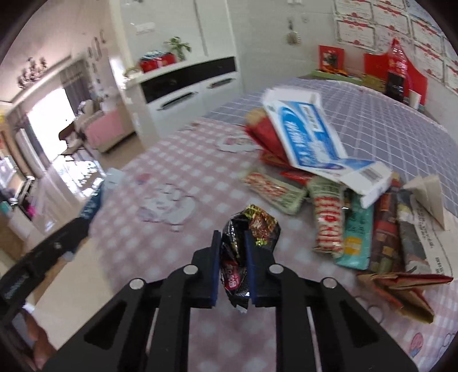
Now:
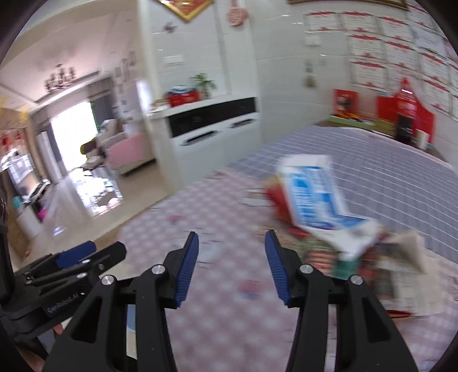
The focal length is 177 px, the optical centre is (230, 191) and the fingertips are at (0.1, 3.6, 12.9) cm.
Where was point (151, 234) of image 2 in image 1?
[118, 199]
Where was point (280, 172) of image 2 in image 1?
[267, 106]
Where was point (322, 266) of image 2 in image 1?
[330, 217]
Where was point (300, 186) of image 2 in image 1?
[293, 121]
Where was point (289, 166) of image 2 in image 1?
[277, 100]
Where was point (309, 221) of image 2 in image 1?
[308, 162]
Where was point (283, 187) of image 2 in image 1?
[273, 121]
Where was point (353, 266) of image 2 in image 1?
[368, 217]
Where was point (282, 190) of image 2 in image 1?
[272, 124]
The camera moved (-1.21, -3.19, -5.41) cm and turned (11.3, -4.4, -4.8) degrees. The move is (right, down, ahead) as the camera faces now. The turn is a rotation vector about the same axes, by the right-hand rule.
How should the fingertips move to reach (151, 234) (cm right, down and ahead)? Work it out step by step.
Match in image 1: (118, 199)
Lens distortion: too large to triangulate
Estimated depth ≈ 28.6 cm
Right of the camera ≈ -14.1 cm
Down from the camera ≈ 7.7 cm
From the fingertips = (right, down, depth) - fingertips = (-14.1, 7.7, 28.6) - (0.1, 3.6, 12.9) = (-14.2, 4.1, 15.7) cm
Would closing now pinch that exact spot? no
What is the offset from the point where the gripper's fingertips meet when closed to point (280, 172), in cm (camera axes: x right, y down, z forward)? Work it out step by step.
Match in image 1: (267, 106)
Lens distortion: too large to triangulate
Estimated depth ≈ 25.9 cm
Right of the camera ≈ 7.6 cm
Down from the camera ≈ -2.8 cm
From the fingertips = (right, down, depth) - fingertips = (7.6, -2.8, 25.9) - (0.1, 3.6, 12.9) = (7.5, -6.4, 13.0) cm
Would closing now pinch that exact spot? no
